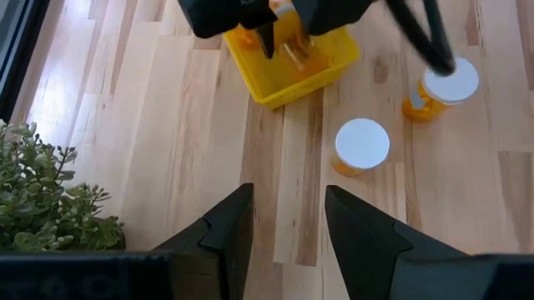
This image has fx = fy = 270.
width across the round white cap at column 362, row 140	4.5cm.
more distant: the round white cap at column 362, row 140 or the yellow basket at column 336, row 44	The yellow basket.
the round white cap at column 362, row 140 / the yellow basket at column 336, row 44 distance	11.7cm.
